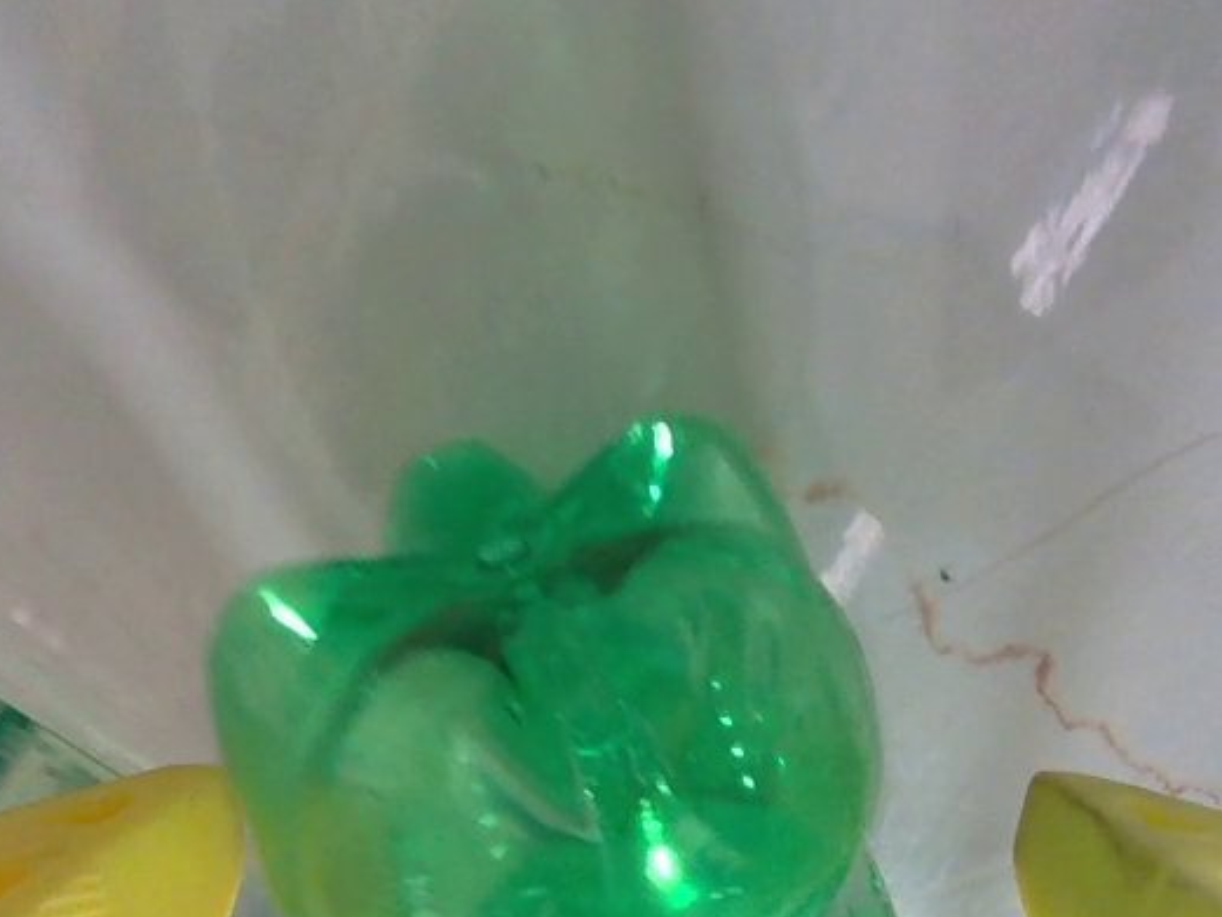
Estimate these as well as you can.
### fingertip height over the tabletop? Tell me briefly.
The tips are 3.4 centimeters up.

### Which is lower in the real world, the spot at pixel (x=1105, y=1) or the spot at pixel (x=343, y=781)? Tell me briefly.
The spot at pixel (x=1105, y=1) is lower.

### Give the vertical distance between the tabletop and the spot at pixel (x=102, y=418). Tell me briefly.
It's 0.0 centimeters up.

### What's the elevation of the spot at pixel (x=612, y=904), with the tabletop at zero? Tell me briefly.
It's 4.6 centimeters up.

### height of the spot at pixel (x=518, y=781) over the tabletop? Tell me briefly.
It's 4.2 centimeters up.

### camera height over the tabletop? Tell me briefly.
The camera is at 10.2 centimeters.

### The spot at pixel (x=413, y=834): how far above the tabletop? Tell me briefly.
It's 4.5 centimeters up.

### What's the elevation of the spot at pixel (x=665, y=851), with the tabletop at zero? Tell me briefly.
It's 4.4 centimeters up.

